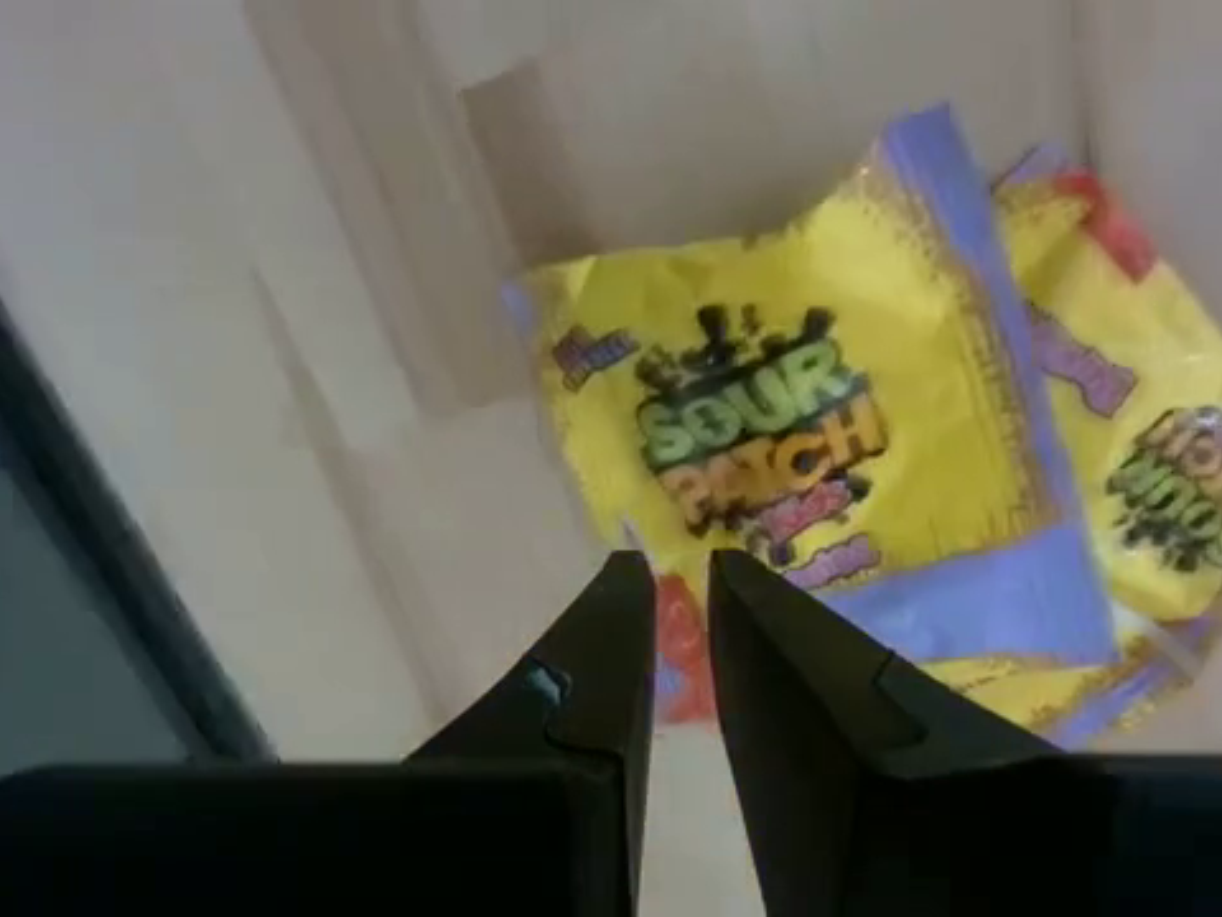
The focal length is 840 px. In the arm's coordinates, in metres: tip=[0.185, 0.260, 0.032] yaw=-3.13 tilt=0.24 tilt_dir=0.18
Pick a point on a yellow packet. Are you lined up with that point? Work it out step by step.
Yellow packet: pixel (905, 485)
Going straight down, the gripper lands at: (724, 510)
Offset right in the image: about 0.026 m
Offset up in the image: about 0.008 m
Image right, in the arm's axes = (cos(yaw), sin(yaw)) = (cos(-3.13), sin(-3.13)) = (-1.000, -0.012)
Image up, in the arm's axes = (-sin(yaw), cos(yaw)) = (0.012, -1.000)
Move = offset right * image right + offset up * image up = 0.026 * (-1.000, -0.012) + 0.008 * (0.012, -1.000) = (-0.026, -0.008) m
New position = tip + move = (0.185, 0.260) + (-0.026, -0.008) = (0.159, 0.252) m
Distance to move = sqrt((-0.026)^2 + (-0.008)^2) = 0.027 m
Lined up (within 0.02 m)? 0.027 >= 0.02, so no
